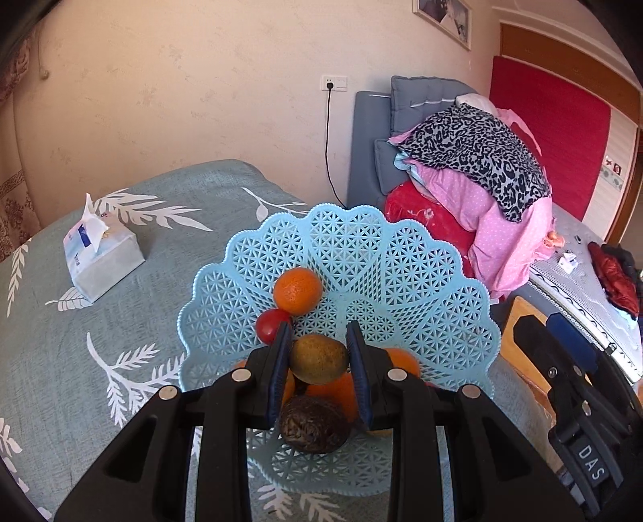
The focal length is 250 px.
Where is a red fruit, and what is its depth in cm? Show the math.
Pixel: (266, 325)
Edge pixels: (257, 336), (285, 311)
Size in pixels = √((285 - 257)² + (336 - 311)²) = 38 px
True size ≈ 2.8 cm
Depth = focal length · true size / size in pixels = 250 · 2.8 / 38 = 18.4 cm
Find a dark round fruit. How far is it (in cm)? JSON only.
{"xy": [313, 425], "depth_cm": 10.6}
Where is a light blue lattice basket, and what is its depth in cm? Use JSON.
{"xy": [396, 280], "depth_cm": 21.2}
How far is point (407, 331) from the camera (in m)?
0.191
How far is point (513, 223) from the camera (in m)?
0.802
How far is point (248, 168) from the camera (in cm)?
42.0
